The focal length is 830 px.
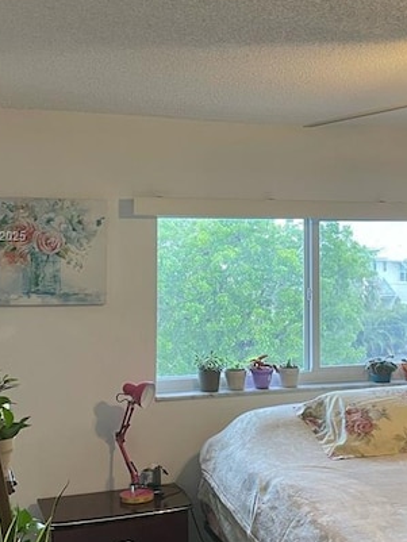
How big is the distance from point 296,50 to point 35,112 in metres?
1.59

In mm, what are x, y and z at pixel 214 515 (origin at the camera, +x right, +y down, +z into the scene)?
(51, 1055, 3632)

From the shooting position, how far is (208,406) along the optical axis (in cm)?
395

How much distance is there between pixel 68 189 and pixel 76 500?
1.36 metres

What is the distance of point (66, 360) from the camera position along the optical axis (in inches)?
149

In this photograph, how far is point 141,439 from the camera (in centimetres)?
388

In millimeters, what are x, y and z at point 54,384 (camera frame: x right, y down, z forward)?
(-651, 499, 3763)

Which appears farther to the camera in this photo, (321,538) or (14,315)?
(14,315)

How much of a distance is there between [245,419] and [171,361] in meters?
0.51

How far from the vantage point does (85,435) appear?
150 inches

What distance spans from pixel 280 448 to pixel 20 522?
149cm

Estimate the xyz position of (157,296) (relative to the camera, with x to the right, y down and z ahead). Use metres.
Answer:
(-0.21, 0.12, 3.94)

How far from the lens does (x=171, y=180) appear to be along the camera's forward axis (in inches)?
153

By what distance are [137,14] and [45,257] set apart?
5.79ft

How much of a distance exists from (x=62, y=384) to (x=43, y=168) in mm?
963

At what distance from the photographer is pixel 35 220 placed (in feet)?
12.1

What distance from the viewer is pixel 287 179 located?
13.3 ft

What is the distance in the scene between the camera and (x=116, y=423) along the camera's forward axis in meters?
3.84

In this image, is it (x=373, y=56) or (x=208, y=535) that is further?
(x=208, y=535)

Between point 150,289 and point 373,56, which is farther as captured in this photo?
point 150,289

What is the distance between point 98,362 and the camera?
382cm
